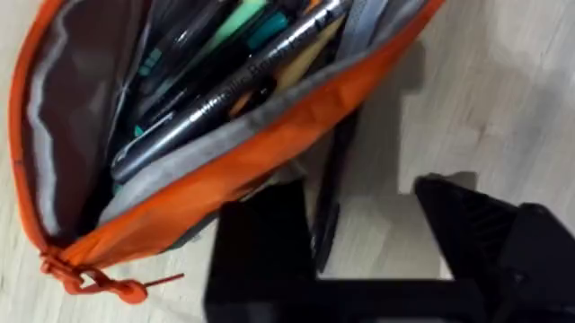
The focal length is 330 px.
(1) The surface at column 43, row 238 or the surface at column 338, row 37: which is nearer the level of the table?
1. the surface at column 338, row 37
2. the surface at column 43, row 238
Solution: 1
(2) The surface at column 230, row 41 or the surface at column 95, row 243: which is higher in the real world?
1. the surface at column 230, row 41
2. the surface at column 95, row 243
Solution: 2
